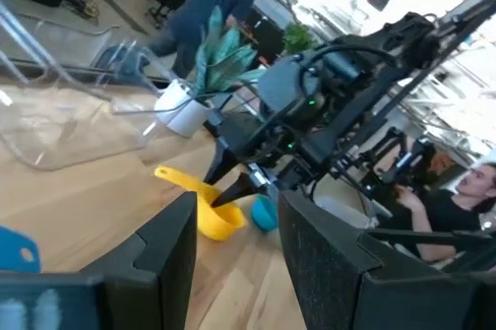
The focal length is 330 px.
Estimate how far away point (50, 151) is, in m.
0.35
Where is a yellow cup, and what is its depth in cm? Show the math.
Location: (217, 232)
Edges: (168, 167), (233, 232)
Span in the image = sqrt((233 - 168)**2 + (232 - 167)**2) = 92 px
Real span ~ 12.0 cm
Distance = focal length * real span / span in the image = 330 * 12.0 / 92 = 43.0 cm
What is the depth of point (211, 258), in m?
0.41
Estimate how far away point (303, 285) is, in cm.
8.5
